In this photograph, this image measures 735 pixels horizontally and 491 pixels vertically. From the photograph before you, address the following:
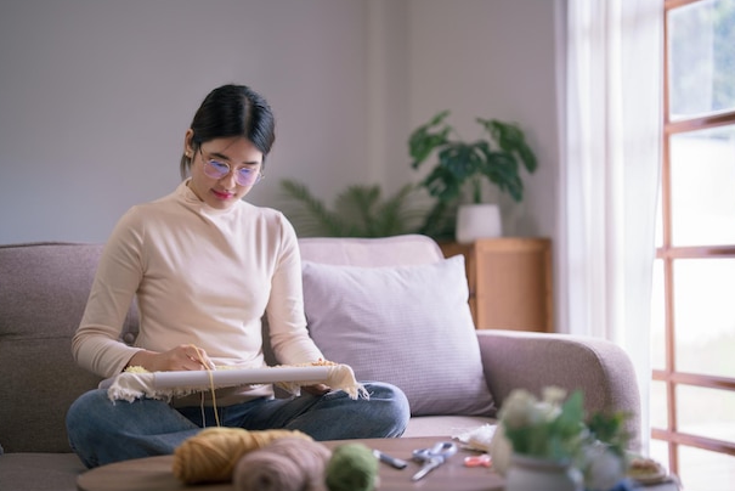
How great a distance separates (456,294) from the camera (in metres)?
2.49

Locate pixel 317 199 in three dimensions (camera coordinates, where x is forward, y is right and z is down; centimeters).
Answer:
(417, -22, -20)

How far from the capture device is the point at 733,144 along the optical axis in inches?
114

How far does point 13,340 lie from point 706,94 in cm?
215

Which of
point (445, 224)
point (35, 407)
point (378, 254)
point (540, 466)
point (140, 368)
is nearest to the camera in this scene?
point (540, 466)

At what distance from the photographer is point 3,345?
2.18 m

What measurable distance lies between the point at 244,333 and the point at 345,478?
3.05 ft

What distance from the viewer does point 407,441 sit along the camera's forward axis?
5.13 feet

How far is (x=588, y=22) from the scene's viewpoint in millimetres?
3233

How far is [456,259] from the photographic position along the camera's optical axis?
260 cm

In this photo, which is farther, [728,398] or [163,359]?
[728,398]

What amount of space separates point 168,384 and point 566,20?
2.26 m

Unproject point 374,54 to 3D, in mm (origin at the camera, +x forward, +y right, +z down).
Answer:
(4293, 33, -865)

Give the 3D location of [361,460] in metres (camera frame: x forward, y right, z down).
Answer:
(1.13, -0.01, 0.26)

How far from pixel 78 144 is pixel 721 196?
233cm

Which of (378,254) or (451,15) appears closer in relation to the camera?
(378,254)

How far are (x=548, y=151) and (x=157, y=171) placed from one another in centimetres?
154

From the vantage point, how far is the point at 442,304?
2.42 metres

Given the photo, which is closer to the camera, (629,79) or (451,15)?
(629,79)

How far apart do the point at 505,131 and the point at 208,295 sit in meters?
1.85

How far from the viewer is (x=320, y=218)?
13.4 feet

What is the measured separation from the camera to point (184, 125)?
3855 mm

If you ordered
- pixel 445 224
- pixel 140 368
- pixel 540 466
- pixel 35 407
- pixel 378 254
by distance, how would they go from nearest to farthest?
pixel 540 466
pixel 140 368
pixel 35 407
pixel 378 254
pixel 445 224
